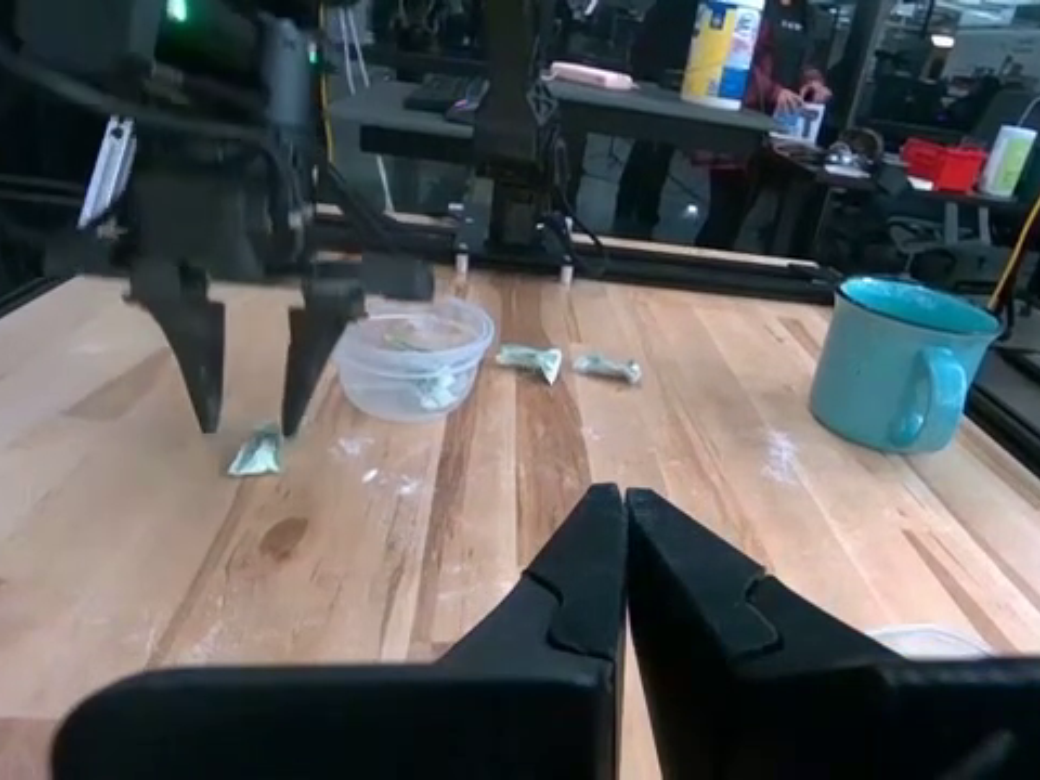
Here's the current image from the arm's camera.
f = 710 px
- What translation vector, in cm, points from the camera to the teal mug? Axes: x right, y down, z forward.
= (22.3, -3.5, 44.4)
